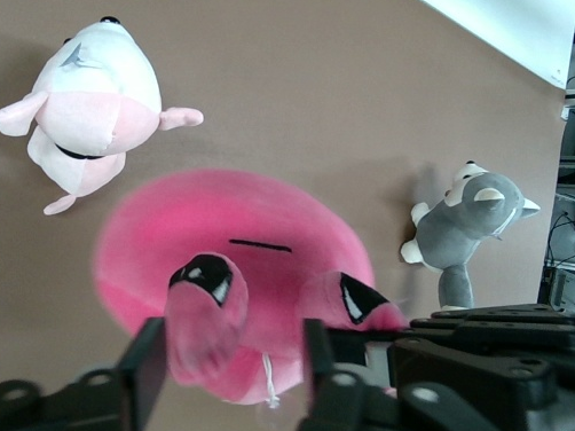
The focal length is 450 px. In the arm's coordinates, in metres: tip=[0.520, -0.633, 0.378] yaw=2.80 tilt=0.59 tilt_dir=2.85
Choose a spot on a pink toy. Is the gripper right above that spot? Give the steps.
Pink toy: at (205, 266)
Going straight down, the gripper lands at: (219, 348)
Error right in the picture ~ 0.010 m (as if seen from straight overhead; perspective puts the point's pixel left of the landing spot)
Error up in the picture ~ 0.026 m
Picture right, in the arm's axes = (cos(yaw), sin(yaw)) = (cos(2.80), sin(2.80)) = (-0.942, 0.335)
Picture up, in the arm's axes = (-sin(yaw), cos(yaw)) = (-0.335, -0.942)
Move = error right * picture right + error up * picture up = 0.010 * (-0.942, 0.335) + 0.026 * (-0.335, -0.942) = (-0.018, -0.021) m
New position = tip + move = (0.520, -0.633) + (-0.018, -0.021) = (0.502, -0.654) m
Length of the move = sqrt((-0.018)**2 + (-0.021)**2) = 0.028 m
Lined up (within 0.02 m)? 0.028 >= 0.02, so no
